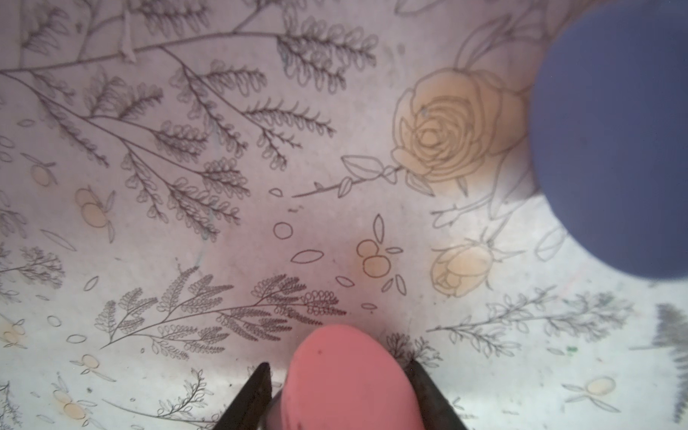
The distance between the lens and pixel (501,228) is seventy-two millimetres.
Seen from the camera, pixel (557,223) lies at a depth of seventy millimetres.
Pixel (355,272) appears at a camera distance of eighty-two millimetres.
From where the picture was taken, pixel (445,76) is about sixty-three millimetres away.
